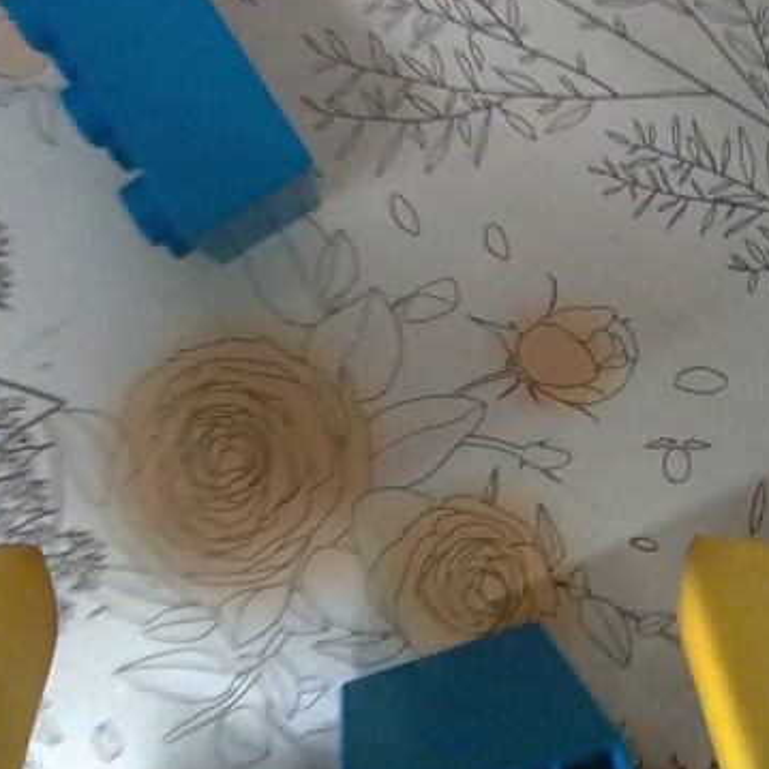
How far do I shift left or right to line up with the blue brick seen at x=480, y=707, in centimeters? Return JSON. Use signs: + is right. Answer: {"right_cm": 1.5}
